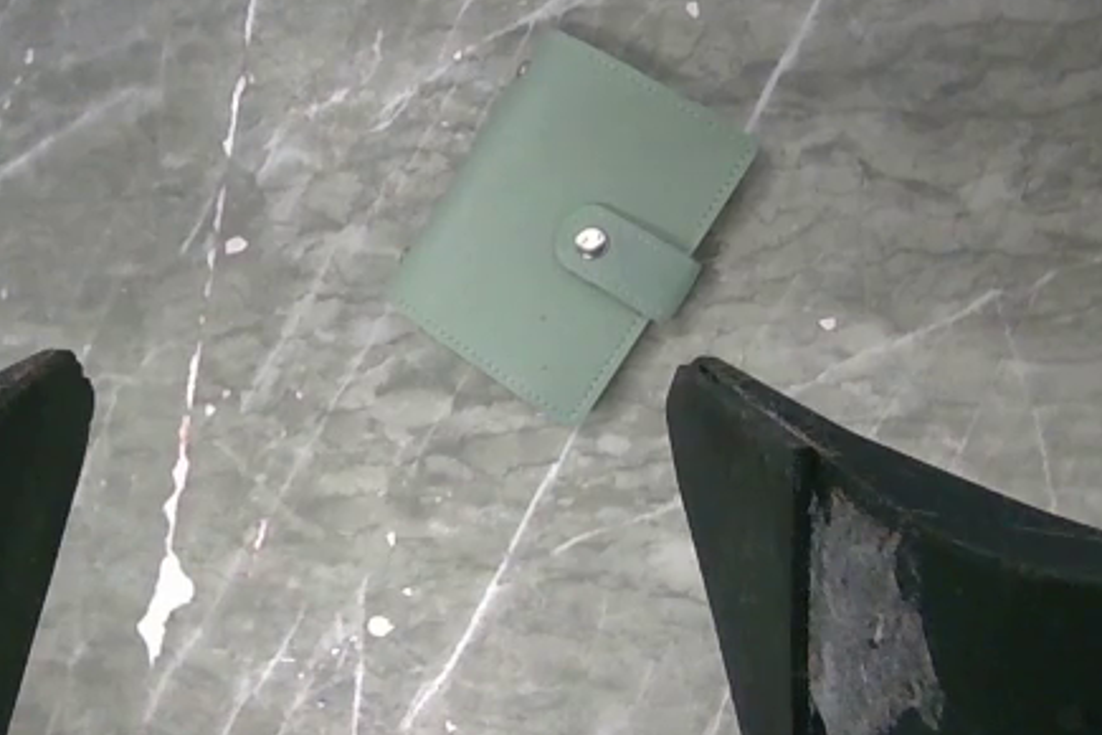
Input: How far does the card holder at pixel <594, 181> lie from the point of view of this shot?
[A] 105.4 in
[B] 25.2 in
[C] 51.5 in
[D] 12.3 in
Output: D
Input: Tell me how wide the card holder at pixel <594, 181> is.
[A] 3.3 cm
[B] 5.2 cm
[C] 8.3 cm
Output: C
